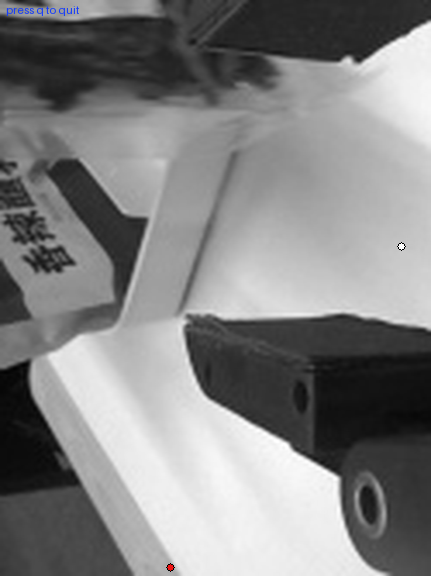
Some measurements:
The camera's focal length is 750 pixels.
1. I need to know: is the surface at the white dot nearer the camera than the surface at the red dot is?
Yes
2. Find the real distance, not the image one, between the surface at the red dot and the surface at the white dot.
30.9cm
